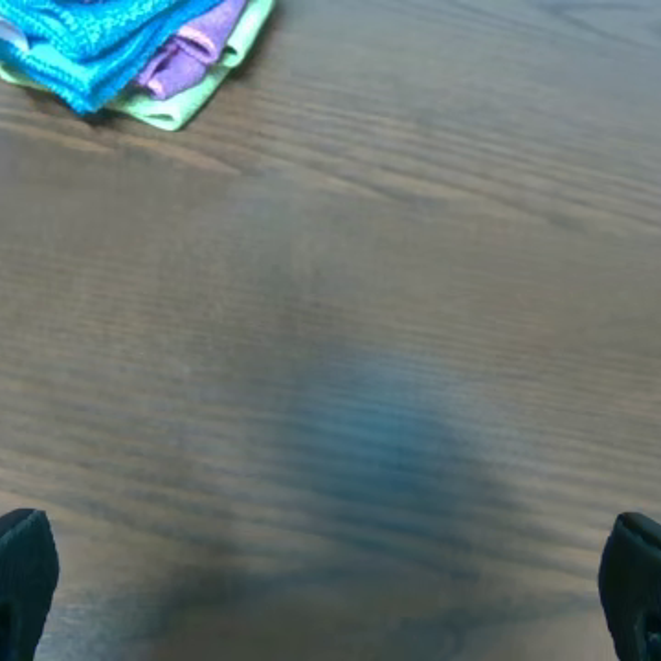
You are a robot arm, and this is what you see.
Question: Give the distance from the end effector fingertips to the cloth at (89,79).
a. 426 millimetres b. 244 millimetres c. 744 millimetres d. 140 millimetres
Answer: b

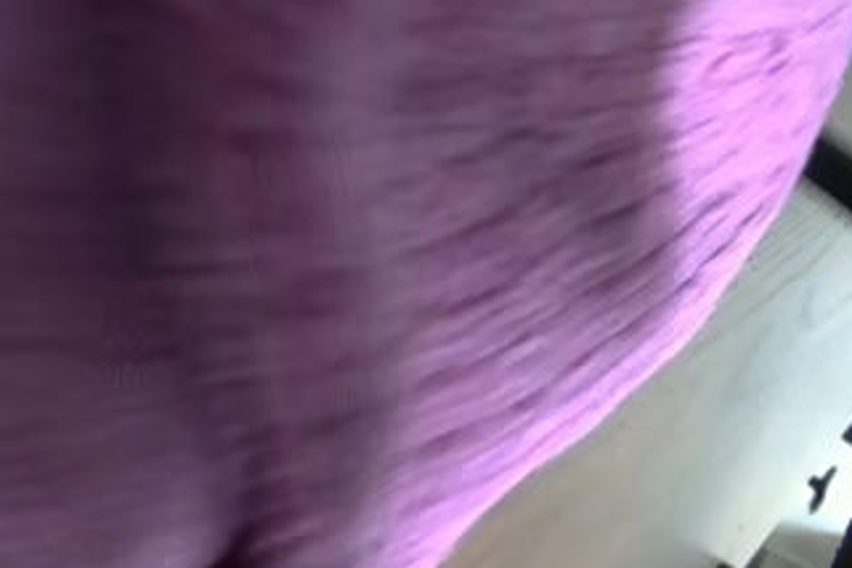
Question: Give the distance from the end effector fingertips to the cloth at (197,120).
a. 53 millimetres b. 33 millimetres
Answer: a

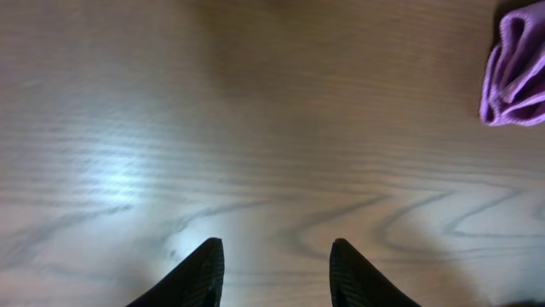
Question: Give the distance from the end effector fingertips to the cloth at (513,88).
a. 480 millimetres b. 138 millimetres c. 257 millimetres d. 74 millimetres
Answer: c

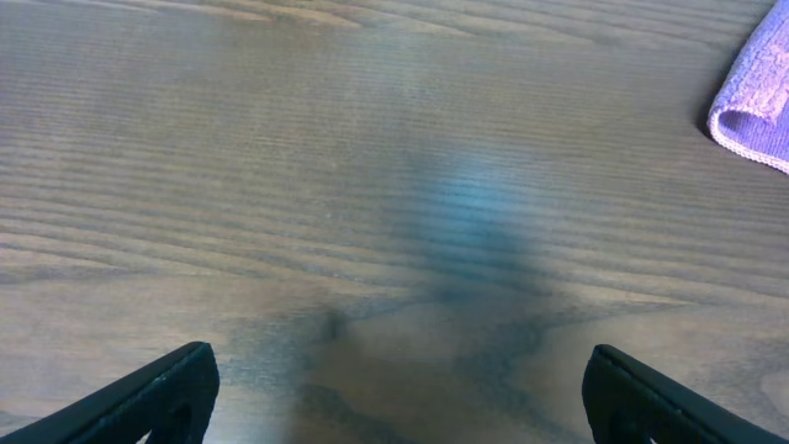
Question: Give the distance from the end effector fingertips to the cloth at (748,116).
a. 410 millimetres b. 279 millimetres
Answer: b

